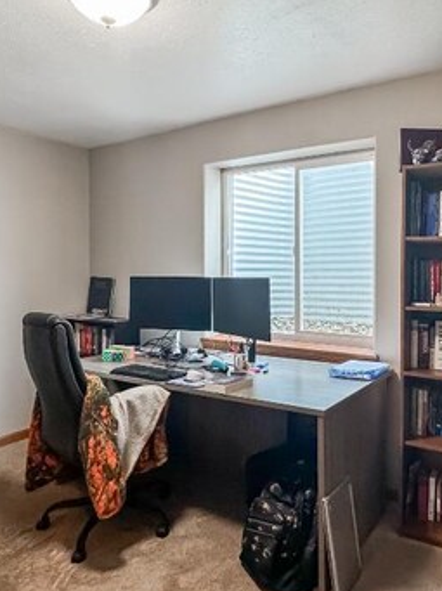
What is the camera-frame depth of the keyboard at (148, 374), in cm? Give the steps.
Edge pixels: (112, 370), (184, 376)
Actual size across the view ~ 37.9 cm
Size in pixels = sqrt((184 - 112)**2 + (376 - 370)**2) = 72 px
Focal length ~ 480 px
Distance from the camera = focal length * actual size / size in pixels = 480 * 37.9 / 72 = 252.7 cm
